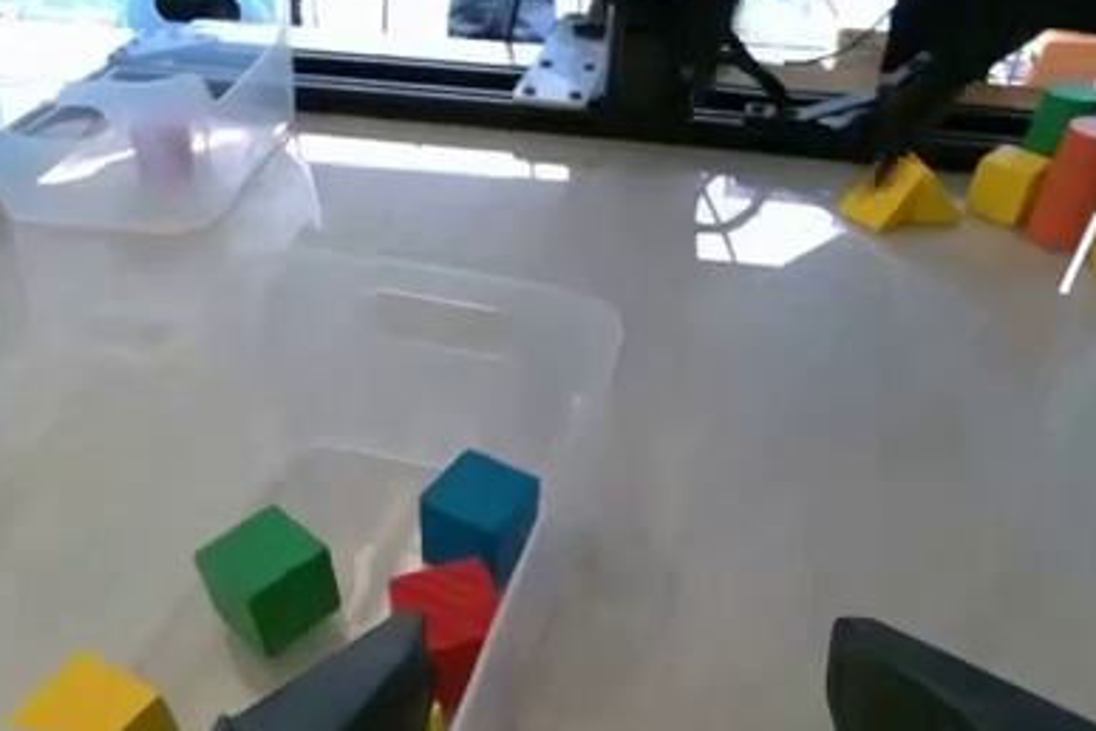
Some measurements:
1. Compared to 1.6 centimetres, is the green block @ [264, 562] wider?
yes
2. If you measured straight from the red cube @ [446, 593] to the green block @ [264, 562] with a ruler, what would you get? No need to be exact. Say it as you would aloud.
six centimetres
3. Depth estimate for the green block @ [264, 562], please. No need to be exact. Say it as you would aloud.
twenty-eight centimetres
